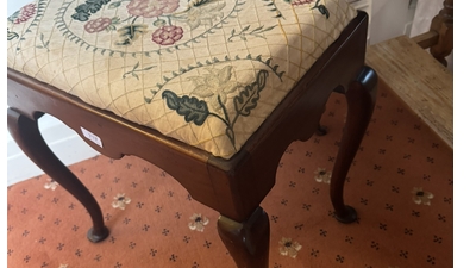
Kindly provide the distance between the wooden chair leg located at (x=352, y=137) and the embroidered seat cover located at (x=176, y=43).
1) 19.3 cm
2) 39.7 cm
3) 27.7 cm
2

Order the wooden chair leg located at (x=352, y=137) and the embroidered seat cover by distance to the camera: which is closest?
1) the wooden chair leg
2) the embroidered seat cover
2

